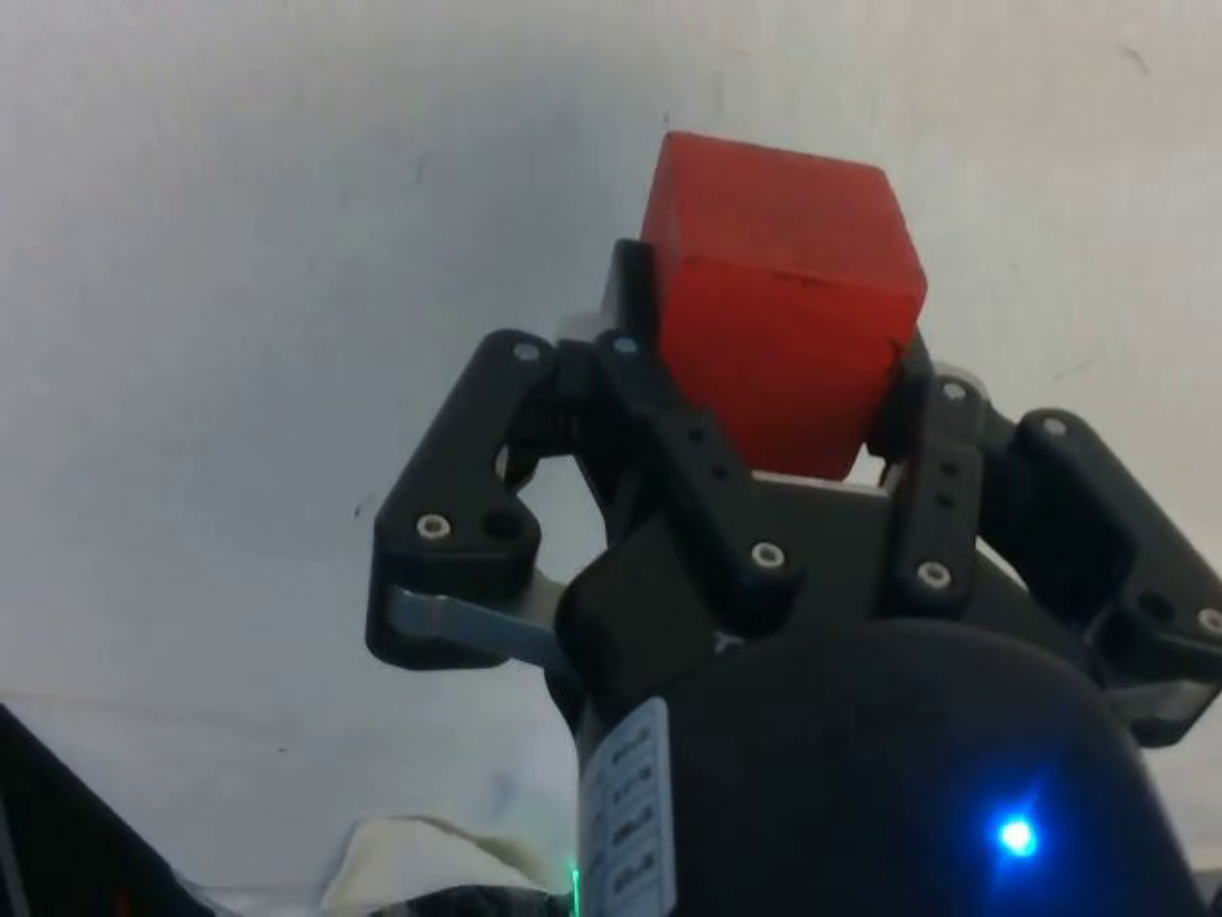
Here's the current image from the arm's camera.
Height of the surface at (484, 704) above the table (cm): 0.0
